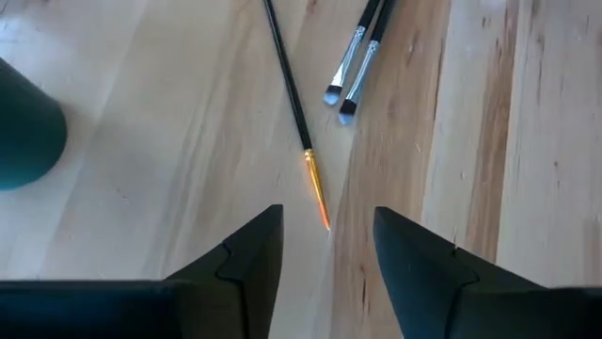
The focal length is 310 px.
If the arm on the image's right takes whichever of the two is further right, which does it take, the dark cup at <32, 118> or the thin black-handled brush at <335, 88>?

The thin black-handled brush.

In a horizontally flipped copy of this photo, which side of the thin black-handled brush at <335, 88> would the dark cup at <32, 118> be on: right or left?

Right.

